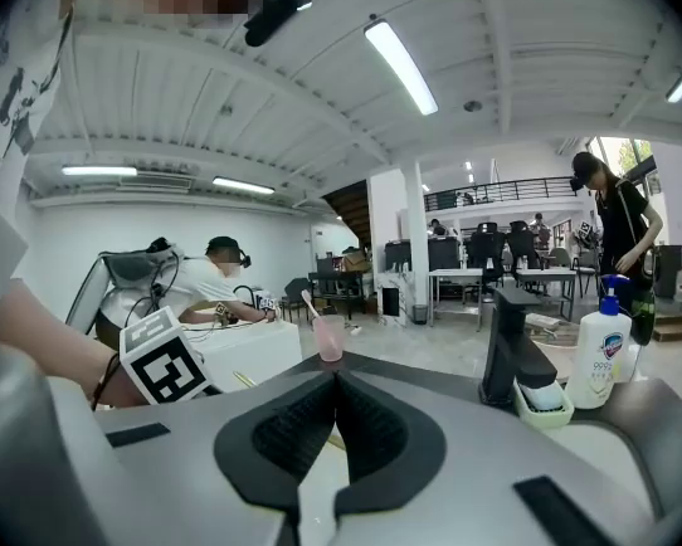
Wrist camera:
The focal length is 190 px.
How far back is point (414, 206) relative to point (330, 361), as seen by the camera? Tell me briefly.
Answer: The range offset of point (414, 206) beyond point (330, 361) is 2.71 m.
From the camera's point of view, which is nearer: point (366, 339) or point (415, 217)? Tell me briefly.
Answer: Of point (366, 339) and point (415, 217), the one in front from the camera's view is point (366, 339).
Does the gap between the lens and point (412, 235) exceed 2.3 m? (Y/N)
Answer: Y.
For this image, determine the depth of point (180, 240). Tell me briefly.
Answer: Point (180, 240) sits 3.47 m from the camera.
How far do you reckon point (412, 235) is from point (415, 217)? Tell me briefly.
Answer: The distance separating point (412, 235) and point (415, 217) is roughly 0.34 m.
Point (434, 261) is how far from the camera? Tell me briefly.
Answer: Point (434, 261) appears at a camera distance of 3.30 m.
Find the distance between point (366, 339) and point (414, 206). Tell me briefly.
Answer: From point (366, 339) to point (414, 206) it is 2.37 m.
